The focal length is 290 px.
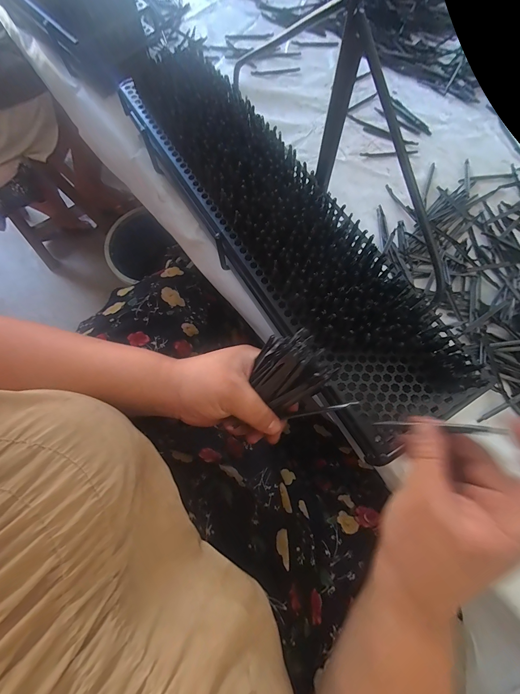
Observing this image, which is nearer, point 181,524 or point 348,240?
point 181,524

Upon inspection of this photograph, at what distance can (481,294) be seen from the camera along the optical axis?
0.40m

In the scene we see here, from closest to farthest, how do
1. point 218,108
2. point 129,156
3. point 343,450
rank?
1. point 218,108
2. point 129,156
3. point 343,450

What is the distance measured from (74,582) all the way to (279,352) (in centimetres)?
18.8

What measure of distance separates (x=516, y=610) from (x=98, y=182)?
1.36 metres

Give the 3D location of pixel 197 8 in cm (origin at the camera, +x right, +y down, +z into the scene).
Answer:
(-13.5, -72.8, 62.7)

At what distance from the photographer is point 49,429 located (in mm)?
185

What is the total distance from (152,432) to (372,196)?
472mm

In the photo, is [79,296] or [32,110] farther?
[79,296]

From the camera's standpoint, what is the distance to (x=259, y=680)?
0.18m

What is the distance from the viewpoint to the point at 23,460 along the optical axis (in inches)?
6.45

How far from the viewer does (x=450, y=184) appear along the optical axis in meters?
0.47

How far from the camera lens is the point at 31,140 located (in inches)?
26.93

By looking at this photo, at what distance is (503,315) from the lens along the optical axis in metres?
0.38

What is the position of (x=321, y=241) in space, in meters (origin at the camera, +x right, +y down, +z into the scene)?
(0.065, -0.110, 0.303)

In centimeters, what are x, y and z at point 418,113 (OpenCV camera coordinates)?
(28.9, -42.5, 53.1)

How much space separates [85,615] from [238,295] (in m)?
0.36

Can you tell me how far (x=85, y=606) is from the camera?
15.3 centimetres

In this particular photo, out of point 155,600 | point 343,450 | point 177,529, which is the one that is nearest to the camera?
point 155,600

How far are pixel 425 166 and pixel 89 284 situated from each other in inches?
40.64

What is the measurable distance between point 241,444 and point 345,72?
0.41m

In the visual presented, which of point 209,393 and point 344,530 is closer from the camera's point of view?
point 209,393

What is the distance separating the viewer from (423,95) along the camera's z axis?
1.804 feet
